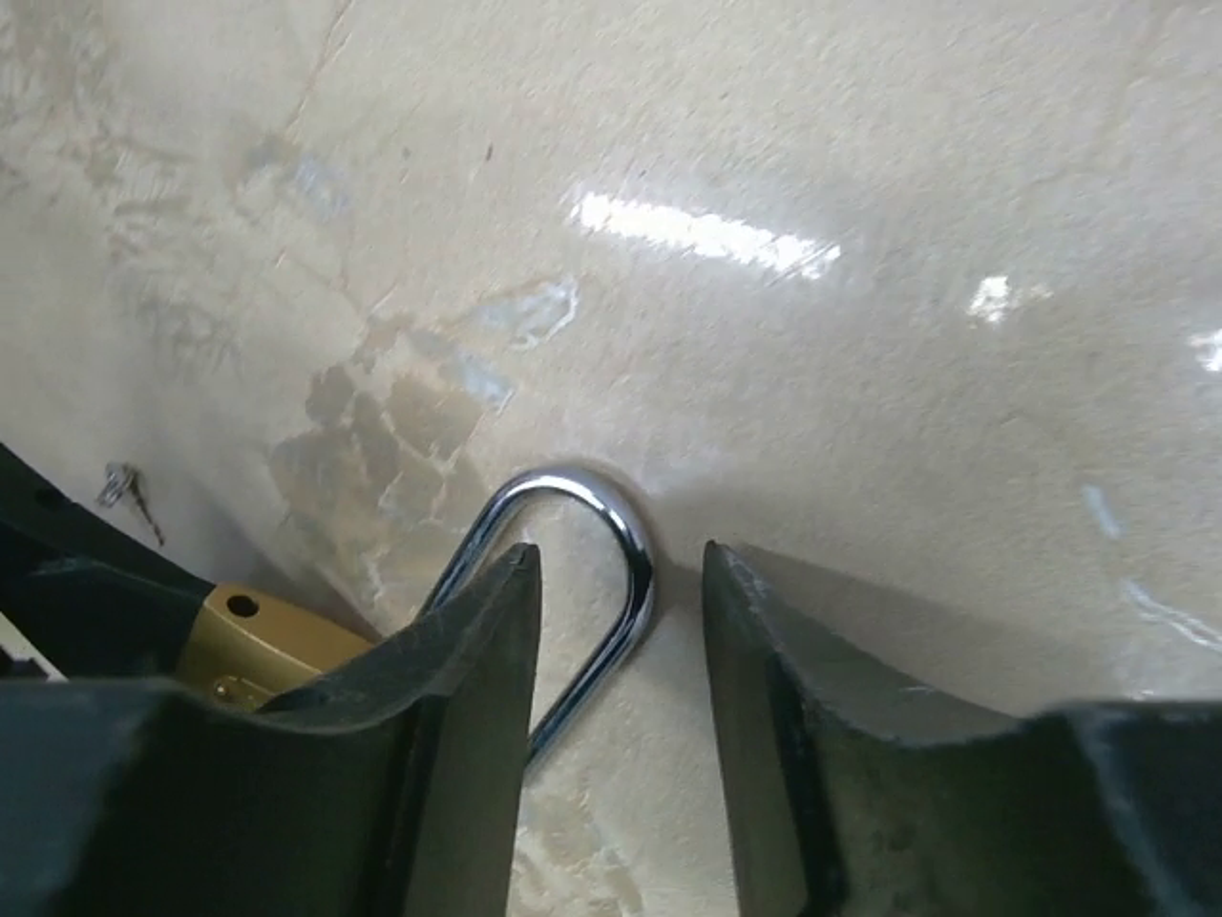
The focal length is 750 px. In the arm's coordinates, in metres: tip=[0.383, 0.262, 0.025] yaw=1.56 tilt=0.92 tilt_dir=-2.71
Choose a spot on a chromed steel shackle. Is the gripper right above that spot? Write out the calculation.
Chromed steel shackle: pixel (575, 482)
Going straight down, the gripper lands at: (648, 550)
Offset right in the image ≈ -0.018 m
Offset up in the image ≈ 0.014 m
Image right, in the arm's axes = (cos(yaw), sin(yaw)) = (cos(1.56), sin(1.56)) = (0.011, 1.000)
Image up, in the arm's axes = (-sin(yaw), cos(yaw)) = (-1.000, 0.011)
Move = offset right × image right + offset up × image up = -0.018 × (0.011, 1.000) + 0.014 × (-1.000, 0.011) = (-0.014, -0.018) m
Target = tip + move = (0.383, 0.262) + (-0.014, -0.018) = (0.369, 0.244) m
Distance to move = √((-0.014)² + (-0.018)²) = 0.023 m
Lined up (within 0.02 m)? 0.023 ≥ 0.02, so no
